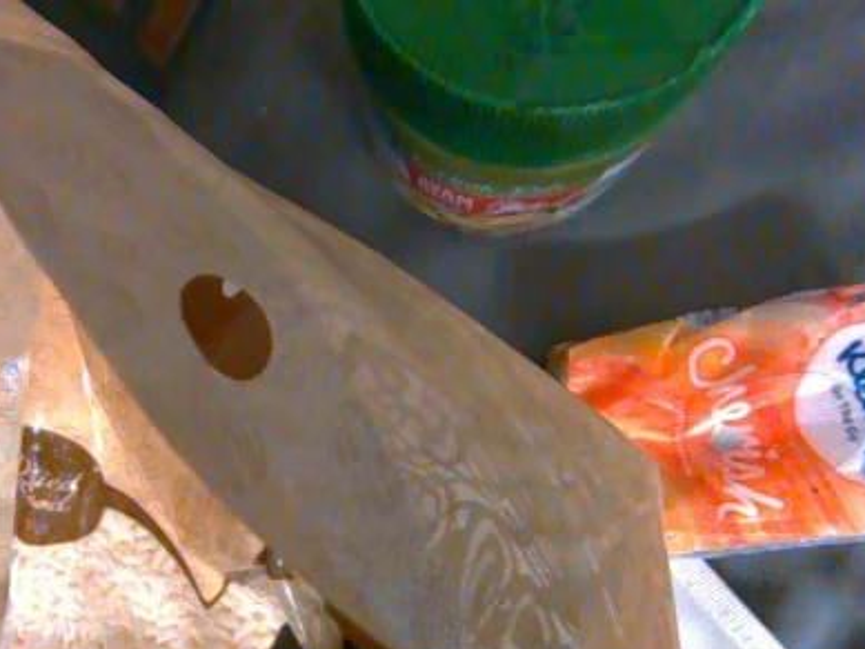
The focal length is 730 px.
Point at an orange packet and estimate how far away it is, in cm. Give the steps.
Location: (770, 401)
Edges: (730, 317), (778, 545)
Size in the image = √((778 - 730)² + (545 - 317)²) = 233 px
Actual size ≈ 4.9 cm
Depth = focal length · actual size / size in the image = 730 · 4.9 / 233 = 15.4 cm
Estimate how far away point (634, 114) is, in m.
0.106
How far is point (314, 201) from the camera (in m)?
0.188
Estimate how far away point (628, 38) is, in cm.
10.1
